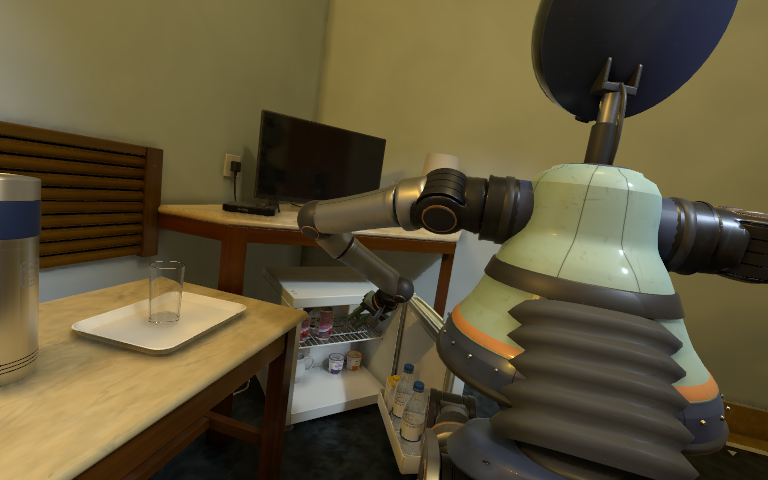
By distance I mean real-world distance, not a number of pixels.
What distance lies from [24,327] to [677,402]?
0.842m

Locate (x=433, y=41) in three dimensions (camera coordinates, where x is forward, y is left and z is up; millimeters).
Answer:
(1751, -249, 997)

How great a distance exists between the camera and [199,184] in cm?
120.8

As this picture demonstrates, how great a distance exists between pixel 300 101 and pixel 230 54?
526mm

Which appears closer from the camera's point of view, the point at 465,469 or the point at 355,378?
the point at 465,469

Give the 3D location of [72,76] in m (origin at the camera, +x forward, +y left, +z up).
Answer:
(0.790, 0.706, 0.371)

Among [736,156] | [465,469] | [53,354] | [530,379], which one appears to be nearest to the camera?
[465,469]

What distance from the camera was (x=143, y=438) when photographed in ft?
1.626

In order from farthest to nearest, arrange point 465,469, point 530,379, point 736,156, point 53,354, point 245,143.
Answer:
point 736,156 > point 245,143 > point 53,354 > point 530,379 > point 465,469

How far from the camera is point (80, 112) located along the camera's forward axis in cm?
81.8

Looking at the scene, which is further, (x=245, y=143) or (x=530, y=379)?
(x=245, y=143)

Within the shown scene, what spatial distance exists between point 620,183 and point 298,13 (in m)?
1.638

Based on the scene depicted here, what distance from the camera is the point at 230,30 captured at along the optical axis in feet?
4.009

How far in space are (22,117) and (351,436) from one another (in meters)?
1.229

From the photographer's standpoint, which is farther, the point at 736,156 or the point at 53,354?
the point at 736,156

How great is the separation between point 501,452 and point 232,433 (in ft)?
2.741

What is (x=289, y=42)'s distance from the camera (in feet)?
5.161

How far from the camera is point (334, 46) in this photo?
1878 mm

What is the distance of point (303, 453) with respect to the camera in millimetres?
1103

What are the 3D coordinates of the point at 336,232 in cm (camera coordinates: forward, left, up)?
(73.5, 10.0, 1.6)

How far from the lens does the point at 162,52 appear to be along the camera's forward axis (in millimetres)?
991

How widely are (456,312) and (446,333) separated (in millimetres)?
41

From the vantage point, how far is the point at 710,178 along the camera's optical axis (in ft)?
5.001
